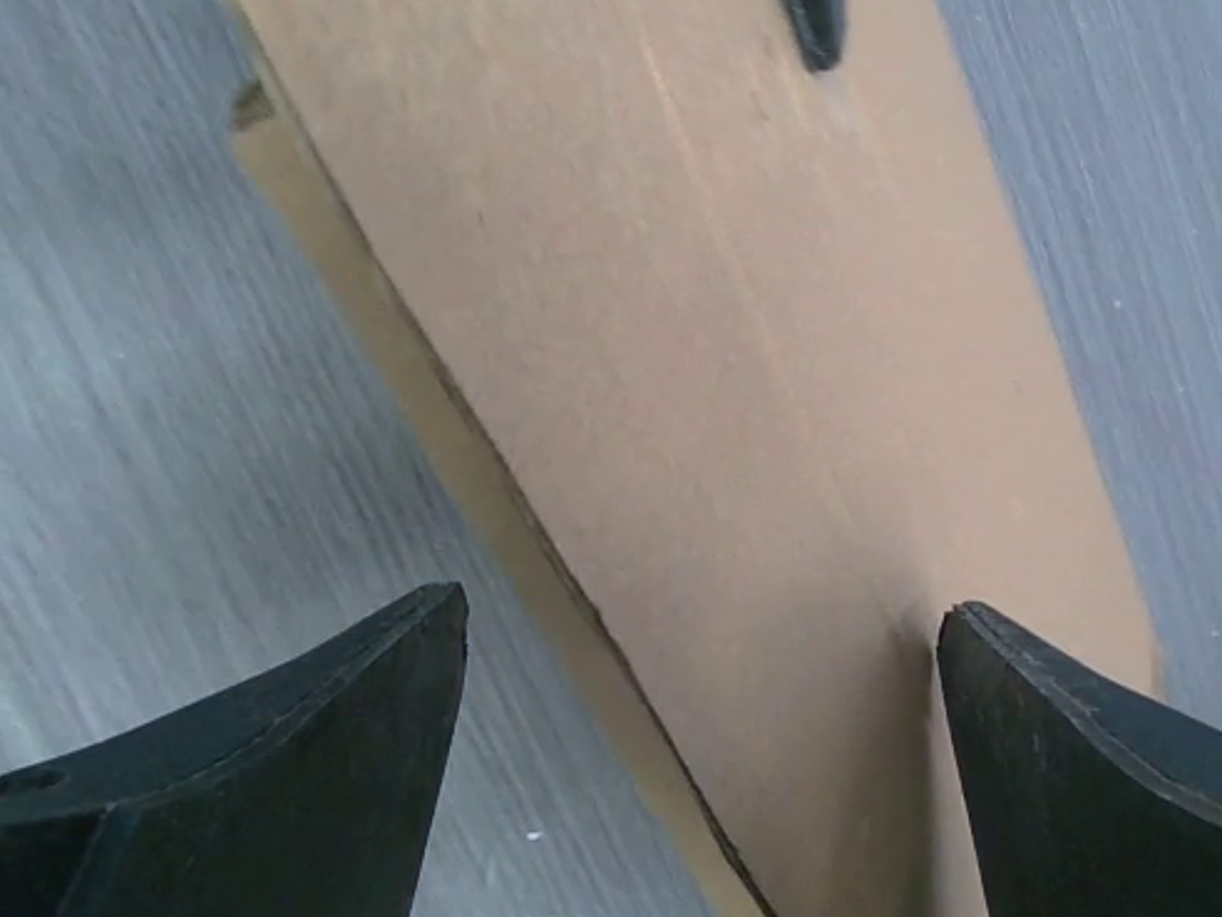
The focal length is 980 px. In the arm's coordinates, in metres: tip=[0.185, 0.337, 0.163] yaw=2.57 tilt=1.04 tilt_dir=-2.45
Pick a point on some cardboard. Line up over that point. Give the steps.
Cardboard: pixel (716, 316)
Where the gripper would land: (698, 613)
Gap right in the image ≈ -0.007 m
Gap up in the image ≈ 0.041 m
Image right, in the arm's axes = (cos(yaw), sin(yaw)) = (cos(2.57), sin(2.57)) = (-0.841, 0.541)
Image up, in the arm's axes = (-sin(yaw), cos(yaw)) = (-0.541, -0.841)
Move = gap right × image right + gap up × image up = -0.007 × (-0.841, 0.541) + 0.041 × (-0.541, -0.841) = (-0.016, -0.038) m
Goal = tip + move = (0.185, 0.337) + (-0.016, -0.038) = (0.169, 0.299) m
Length of the move = √((-0.016)² + (-0.038)²) = 0.041 m
Lined up to begin with (within 0.02 m)? 0.041 ≥ 0.02, so no
